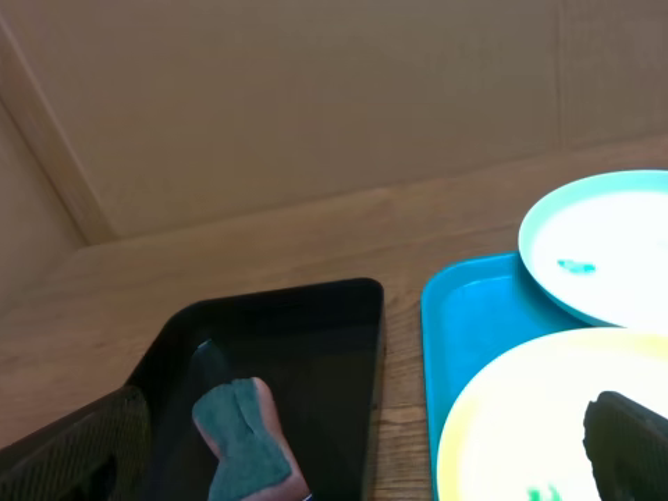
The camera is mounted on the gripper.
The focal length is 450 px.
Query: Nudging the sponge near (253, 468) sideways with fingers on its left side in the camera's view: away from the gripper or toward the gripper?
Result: toward the gripper
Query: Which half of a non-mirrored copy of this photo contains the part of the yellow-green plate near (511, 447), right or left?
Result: right
